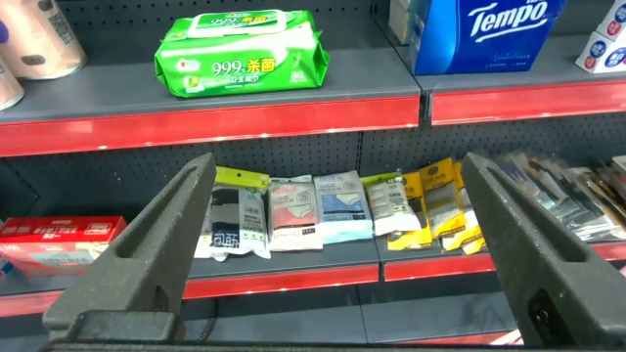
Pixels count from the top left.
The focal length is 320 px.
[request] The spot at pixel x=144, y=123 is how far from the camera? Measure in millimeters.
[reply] approx. 381 millimeters
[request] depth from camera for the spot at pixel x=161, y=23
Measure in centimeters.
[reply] approx. 59.9 centimeters
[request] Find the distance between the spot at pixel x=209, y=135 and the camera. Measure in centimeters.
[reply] approx. 39.1 centimeters
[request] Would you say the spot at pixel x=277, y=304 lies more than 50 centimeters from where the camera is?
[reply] yep
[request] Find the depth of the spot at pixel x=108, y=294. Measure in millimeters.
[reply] approx. 69 millimeters
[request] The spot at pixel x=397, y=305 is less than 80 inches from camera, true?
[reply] yep
